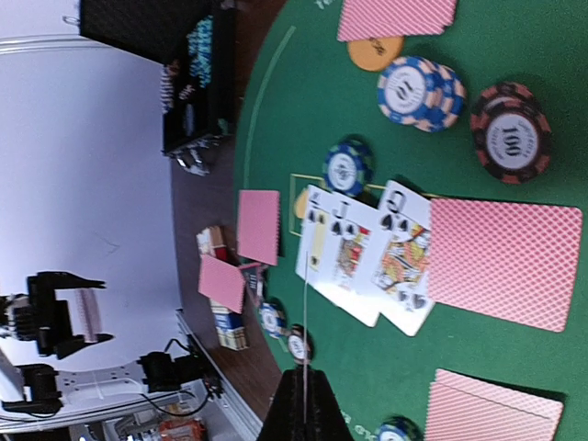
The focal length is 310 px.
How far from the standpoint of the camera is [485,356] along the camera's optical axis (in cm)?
14.8

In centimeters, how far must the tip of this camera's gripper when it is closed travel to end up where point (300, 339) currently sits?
21.1

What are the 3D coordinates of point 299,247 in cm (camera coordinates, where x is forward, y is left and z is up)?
(28.9, -0.1, -2.7)

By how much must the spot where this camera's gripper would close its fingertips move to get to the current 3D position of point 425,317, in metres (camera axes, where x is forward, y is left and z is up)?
(0.090, -0.080, -0.009)

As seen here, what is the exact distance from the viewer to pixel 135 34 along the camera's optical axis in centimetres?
47.4

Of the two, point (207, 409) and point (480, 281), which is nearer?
point (480, 281)

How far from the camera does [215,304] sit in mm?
456

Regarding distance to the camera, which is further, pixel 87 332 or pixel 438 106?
pixel 87 332

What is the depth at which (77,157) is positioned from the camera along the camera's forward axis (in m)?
0.60

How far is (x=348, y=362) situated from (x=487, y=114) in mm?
218

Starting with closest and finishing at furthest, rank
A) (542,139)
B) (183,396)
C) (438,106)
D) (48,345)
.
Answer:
1. (542,139)
2. (438,106)
3. (48,345)
4. (183,396)

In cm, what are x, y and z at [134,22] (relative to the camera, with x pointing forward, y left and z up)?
(43.4, 29.8, 35.6)

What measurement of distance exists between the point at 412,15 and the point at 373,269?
173 mm

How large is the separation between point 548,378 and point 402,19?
229mm

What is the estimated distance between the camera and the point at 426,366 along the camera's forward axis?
183 mm

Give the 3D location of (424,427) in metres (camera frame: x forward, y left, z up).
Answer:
(0.183, -0.093, -0.156)

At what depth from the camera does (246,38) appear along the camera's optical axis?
339mm

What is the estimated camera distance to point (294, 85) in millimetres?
269

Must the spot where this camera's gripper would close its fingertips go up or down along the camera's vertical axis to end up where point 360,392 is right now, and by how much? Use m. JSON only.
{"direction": "down", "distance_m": 0.097}

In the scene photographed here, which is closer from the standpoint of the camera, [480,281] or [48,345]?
[480,281]

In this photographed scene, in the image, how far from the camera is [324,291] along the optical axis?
0.25m

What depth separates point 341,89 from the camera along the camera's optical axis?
222 millimetres

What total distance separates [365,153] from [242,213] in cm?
20.3

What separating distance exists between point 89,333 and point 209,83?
1.127 ft

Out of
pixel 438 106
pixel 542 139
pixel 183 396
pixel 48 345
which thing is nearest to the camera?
pixel 542 139

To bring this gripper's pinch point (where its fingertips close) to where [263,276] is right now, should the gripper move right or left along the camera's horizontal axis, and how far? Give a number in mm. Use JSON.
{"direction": "left", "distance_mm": 43}
